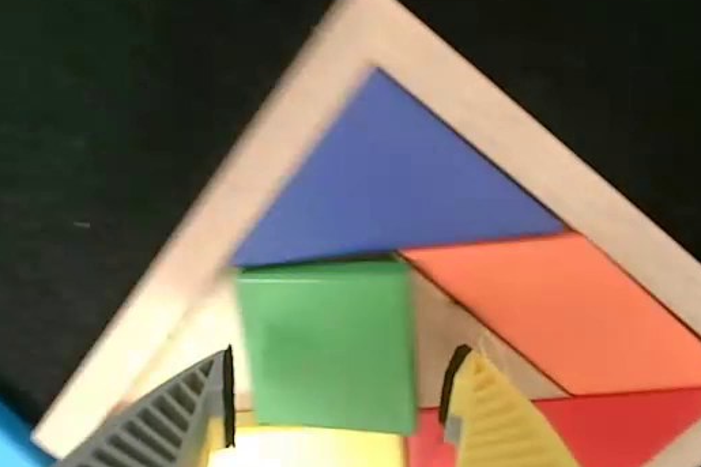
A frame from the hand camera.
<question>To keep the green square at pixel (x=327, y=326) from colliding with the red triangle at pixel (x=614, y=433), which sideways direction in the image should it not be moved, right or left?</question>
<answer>right</answer>
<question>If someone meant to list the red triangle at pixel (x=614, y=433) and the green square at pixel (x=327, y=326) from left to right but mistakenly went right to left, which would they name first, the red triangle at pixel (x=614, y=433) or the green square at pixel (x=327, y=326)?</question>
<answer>the red triangle</answer>
